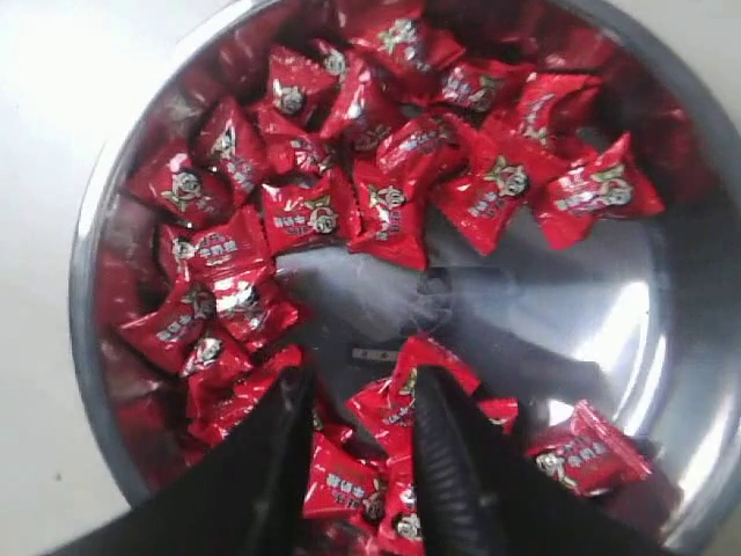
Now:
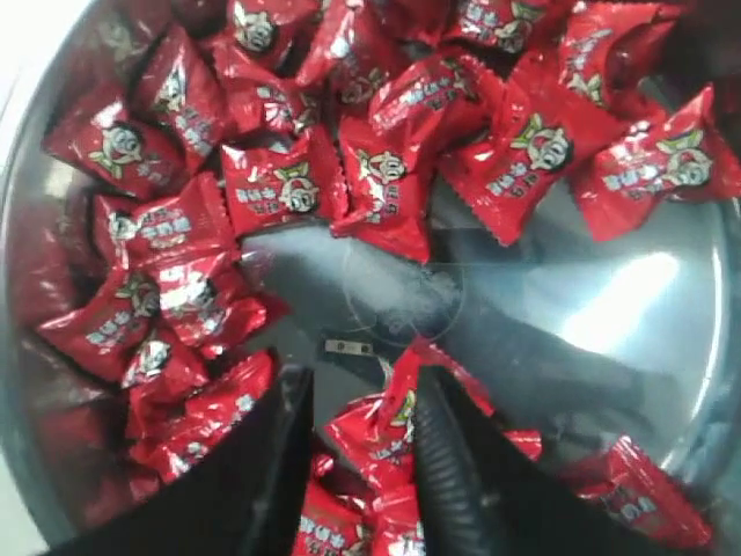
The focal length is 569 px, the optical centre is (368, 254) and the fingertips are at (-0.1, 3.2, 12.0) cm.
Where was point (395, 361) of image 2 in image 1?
[401, 349]
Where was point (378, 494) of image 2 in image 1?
[389, 454]
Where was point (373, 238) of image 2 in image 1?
[382, 252]
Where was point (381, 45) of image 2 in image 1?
[384, 108]
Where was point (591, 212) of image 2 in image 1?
[547, 228]
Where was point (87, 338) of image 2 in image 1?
[157, 336]
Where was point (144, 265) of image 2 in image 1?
[202, 278]
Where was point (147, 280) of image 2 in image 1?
[204, 290]
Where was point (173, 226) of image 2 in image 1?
[223, 247]
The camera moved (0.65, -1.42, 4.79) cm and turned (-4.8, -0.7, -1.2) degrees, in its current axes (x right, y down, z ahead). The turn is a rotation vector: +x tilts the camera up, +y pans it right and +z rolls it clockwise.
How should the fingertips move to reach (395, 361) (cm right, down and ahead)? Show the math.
Same point in image 1: (401, 349)
Lens distortion: small
Corrected for the turn = (401, 349) rotated by (4.8, 0.7, 1.2) degrees = (406, 301)
Parallax in y = 301 - 361 = -60 px
Pixels from centre = 301 - 254 = 47 px
Depth = (focal length * move down - pixels from centre * move ahead) / parallax = (569 * (-1.42) - 47 * 4.79) / (-60) = (-807.98 - 225.13) / (-60) = -1033.11 / (-60) = 17.2 cm
Right of the camera = (x - centre x) * depth / focal length = (395 - 368) * 17.2 / 569 = 0.8 cm
Down from the camera = (y - centre y) * depth / focal length = (361 - 254) * 17.2 / 569 = 3.2 cm
Offset = (right, down, depth) - fingertips = (0.8, 3.2, 17.2) - (-0.1, 3.2, 12.0) = (0.9, 0.0, 5.2) cm
Between the fingers? no
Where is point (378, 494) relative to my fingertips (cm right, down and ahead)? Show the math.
Same point in image 1: (389, 454)
Lens distortion: small
Corrected for the turn = (389, 454) rotated by (4.8, 0.7, 1.2) degrees = (392, 402)
Parallax in y = 402 - 494 = -92 px
Pixels from centre = 402 - 254 = 148 px
Depth = (focal length * move down - pixels from centre * move ahead) / parallax = (569 * (-1.42) - 148 * 4.79) / (-92) = (-807.98 - 708.92) / (-92) = -1516.9 / (-92) = 16.5 cm
Right of the camera = (x - centre x) * depth / focal length = (378 - 368) * 16.5 / 569 = 0.3 cm
Down from the camera = (y - centre y) * depth / focal length = (494 - 254) * 16.5 / 569 = 7.0 cm
Offset = (right, down, depth) - fingertips = (0.3, 7.0, 16.5) - (-0.1, 3.2, 12.0) = (0.4, 3.8, 4.5) cm
Between the fingers? no
